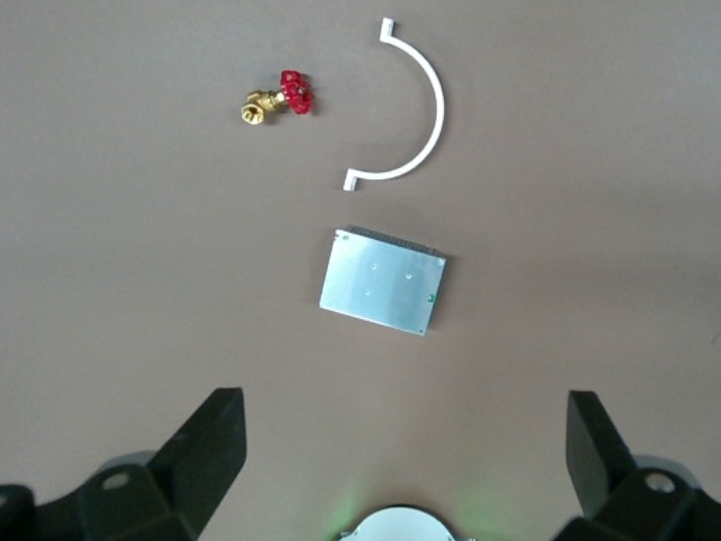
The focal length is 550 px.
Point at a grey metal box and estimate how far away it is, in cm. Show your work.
Location: (383, 278)
Edges: (328, 264), (435, 294)
Size in the image = √((435 - 328)² + (294 - 264)²) = 111 px
Actual size ≈ 13.0 cm
Depth = focal length × actual size / size in the image = 550 × 13.0 / 111 = 64.4 cm
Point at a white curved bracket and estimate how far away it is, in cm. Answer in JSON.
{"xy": [386, 37], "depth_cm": 60.4}
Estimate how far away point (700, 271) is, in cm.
65.2
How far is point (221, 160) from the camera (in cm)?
65.9
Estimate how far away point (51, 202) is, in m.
0.680
